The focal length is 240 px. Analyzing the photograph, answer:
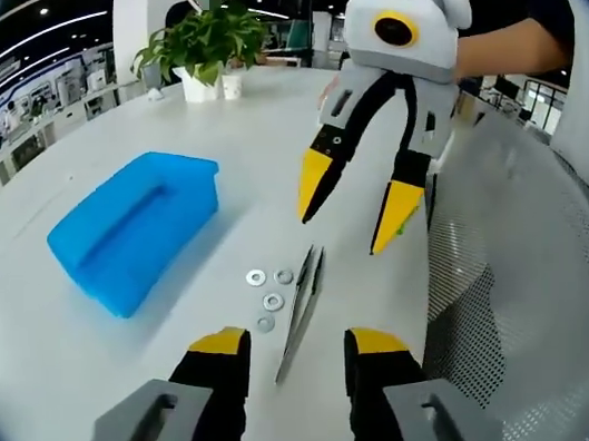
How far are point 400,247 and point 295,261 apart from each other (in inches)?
4.12

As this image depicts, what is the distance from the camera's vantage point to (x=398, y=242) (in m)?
0.220

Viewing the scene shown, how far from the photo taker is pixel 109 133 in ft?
1.548

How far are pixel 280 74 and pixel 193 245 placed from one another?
4.010 feet

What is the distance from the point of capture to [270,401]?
0.372 ft

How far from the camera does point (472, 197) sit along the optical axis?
21.5 centimetres

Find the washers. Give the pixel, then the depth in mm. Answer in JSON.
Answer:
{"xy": [273, 301], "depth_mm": 170}

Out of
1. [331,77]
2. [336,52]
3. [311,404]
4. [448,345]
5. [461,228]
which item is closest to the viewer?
[311,404]

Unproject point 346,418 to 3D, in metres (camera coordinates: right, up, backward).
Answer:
(0.032, -0.122, -0.105)

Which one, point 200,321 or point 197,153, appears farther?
point 197,153

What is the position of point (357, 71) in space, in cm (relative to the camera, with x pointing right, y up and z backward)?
(4.6, 10.9, -14.3)

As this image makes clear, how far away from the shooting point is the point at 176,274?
0.592ft

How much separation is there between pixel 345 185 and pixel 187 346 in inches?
9.74

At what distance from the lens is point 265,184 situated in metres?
0.284

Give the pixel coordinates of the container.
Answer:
(136, 229)

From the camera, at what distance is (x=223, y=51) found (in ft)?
1.629

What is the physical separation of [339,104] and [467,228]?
0.189 m

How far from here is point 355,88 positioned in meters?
0.144

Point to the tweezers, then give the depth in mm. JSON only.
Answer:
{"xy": [288, 344], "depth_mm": 144}

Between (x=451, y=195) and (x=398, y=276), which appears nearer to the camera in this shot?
(x=398, y=276)
